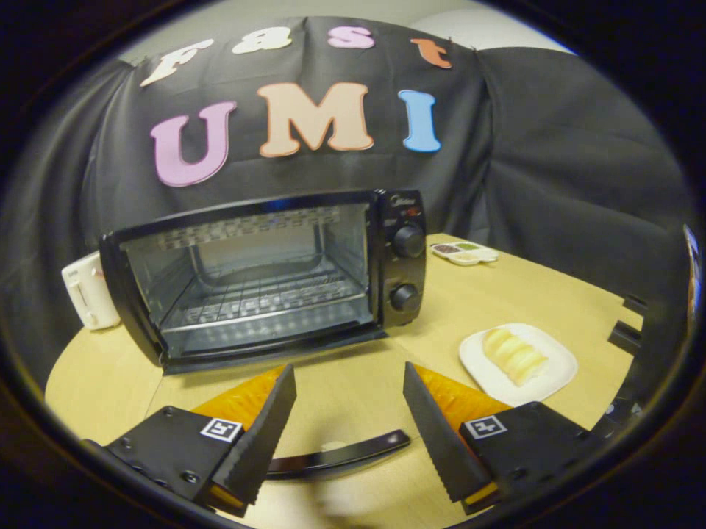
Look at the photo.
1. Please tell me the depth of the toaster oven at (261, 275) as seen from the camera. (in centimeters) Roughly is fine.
40 cm
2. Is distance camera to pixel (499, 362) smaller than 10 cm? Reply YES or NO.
NO
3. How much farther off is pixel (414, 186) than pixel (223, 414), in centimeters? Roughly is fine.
72 cm
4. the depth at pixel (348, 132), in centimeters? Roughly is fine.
66 cm
